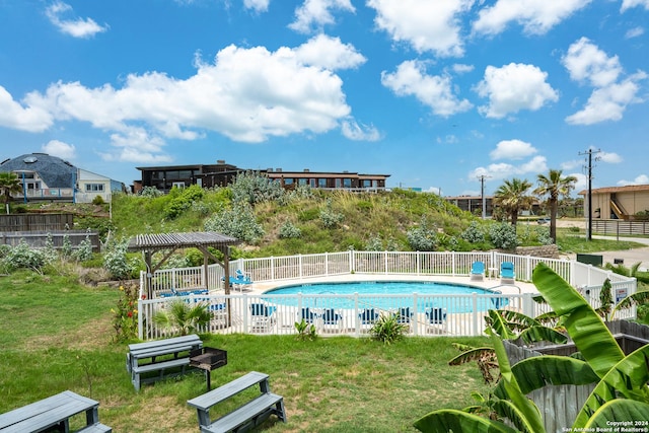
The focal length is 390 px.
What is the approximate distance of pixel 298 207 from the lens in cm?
2966

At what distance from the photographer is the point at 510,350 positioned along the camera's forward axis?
4.02m

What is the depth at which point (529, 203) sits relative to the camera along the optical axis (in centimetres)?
2964

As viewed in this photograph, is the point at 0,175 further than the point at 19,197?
No

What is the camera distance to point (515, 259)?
18.6m

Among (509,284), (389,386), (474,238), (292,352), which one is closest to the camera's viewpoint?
(389,386)

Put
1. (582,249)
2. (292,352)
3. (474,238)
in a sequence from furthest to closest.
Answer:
(582,249) → (474,238) → (292,352)

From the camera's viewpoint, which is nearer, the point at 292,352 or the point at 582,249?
the point at 292,352

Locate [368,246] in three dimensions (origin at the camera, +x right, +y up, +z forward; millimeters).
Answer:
(2683, -1850, 23547)

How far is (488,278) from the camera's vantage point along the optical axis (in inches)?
758

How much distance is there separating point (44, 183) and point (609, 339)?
60.0 metres

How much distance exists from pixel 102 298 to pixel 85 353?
6.48m

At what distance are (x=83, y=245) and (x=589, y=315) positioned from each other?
22981 mm

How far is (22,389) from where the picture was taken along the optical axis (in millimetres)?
6727

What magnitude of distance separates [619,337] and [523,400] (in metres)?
3.16

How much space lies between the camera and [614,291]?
10320 millimetres

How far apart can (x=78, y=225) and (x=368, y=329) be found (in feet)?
88.7

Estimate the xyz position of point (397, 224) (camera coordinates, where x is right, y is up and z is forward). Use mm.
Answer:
(5323, -596, 28422)

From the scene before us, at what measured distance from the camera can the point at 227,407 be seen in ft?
19.6

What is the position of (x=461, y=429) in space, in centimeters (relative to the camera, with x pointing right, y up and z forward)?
(99, -154, 280)

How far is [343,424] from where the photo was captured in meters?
5.41

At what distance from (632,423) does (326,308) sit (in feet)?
26.6
